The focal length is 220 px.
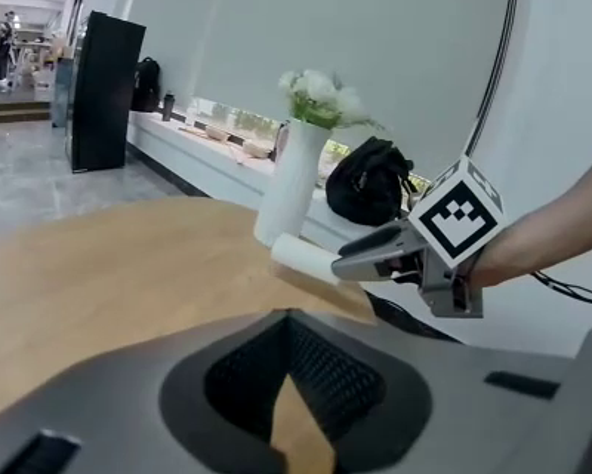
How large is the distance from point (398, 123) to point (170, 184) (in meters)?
1.487

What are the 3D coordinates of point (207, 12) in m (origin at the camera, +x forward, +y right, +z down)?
(1.040, -0.625, -1.584)

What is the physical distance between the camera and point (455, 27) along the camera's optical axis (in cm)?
60.8

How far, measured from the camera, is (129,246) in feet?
0.970

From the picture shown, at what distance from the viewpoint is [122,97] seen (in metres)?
1.049

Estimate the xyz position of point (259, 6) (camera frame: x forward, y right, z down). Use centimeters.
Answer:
(90.0, -20.4, -136.4)

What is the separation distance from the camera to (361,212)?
0.814 meters

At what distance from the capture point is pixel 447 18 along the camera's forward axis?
60.1 cm

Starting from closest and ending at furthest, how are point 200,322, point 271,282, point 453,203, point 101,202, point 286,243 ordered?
1. point 453,203
2. point 200,322
3. point 286,243
4. point 271,282
5. point 101,202

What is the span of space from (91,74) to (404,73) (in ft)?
5.726

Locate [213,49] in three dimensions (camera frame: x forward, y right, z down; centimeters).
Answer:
(112.9, -55.4, -125.5)

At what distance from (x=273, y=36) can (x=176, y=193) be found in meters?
1.160

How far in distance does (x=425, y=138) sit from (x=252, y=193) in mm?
870

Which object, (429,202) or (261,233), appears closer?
(429,202)

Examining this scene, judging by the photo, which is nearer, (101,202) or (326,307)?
(326,307)

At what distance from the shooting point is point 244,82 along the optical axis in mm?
1121

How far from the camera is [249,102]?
1.156 meters

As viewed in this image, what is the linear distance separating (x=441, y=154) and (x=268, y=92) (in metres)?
0.960

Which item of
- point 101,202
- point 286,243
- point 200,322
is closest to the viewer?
point 200,322

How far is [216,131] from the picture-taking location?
1.306 meters

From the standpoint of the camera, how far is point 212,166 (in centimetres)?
116.7

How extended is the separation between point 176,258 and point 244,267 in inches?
4.25
